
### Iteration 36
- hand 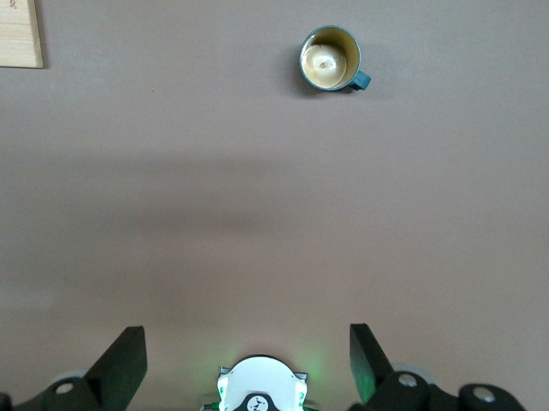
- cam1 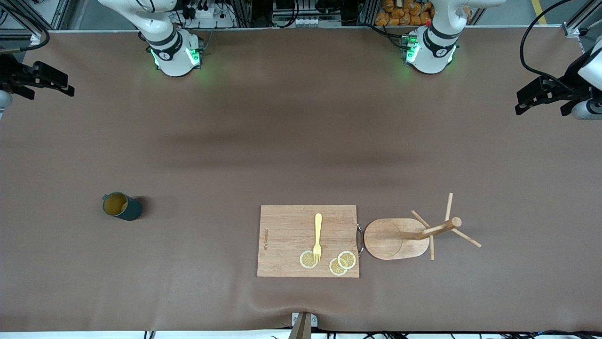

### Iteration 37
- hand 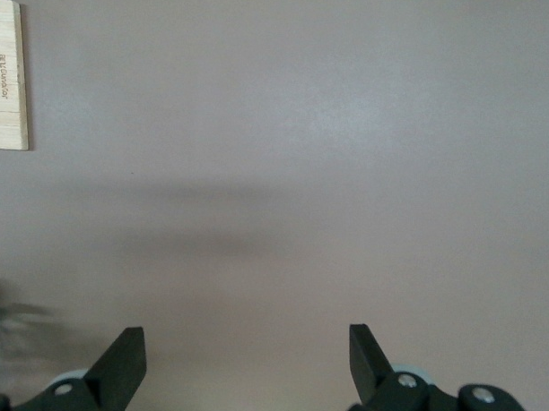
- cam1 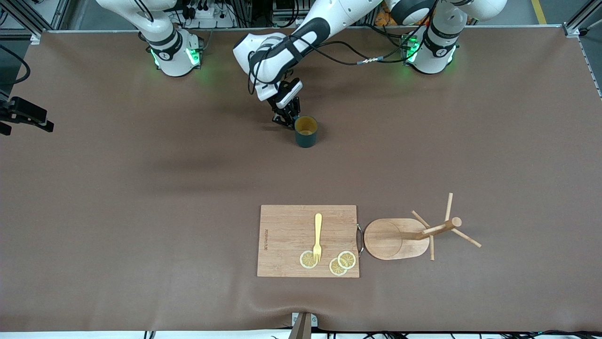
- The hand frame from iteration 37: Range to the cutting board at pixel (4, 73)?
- Around 22.3in.
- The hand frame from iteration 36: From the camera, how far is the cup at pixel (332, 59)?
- Around 21.4in.
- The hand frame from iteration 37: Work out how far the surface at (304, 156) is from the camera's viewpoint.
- Around 23.1in.
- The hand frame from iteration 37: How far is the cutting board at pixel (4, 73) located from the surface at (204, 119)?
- It comes to 13.4in.
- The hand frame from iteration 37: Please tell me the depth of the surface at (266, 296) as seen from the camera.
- Looks like 24.8in.
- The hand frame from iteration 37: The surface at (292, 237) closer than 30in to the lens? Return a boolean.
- True
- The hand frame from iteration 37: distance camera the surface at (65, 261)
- Maybe 24.8in.
